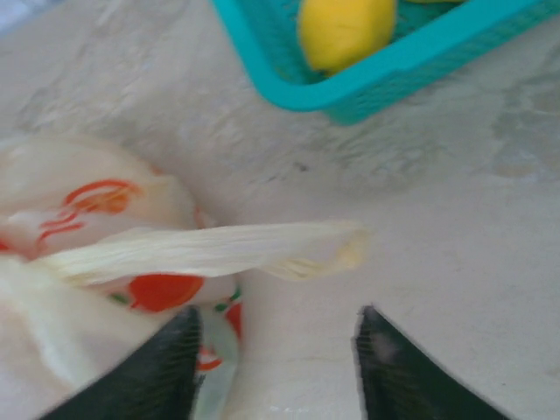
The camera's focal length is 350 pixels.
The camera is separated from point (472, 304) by 21.3 centimetres.
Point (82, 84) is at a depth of 37.4 centimetres.
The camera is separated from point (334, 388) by 22.5 centimetres.
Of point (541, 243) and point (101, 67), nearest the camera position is point (541, 243).
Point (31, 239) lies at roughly 17.8 centimetres from the camera.
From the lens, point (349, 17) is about 22.5 centimetres away.
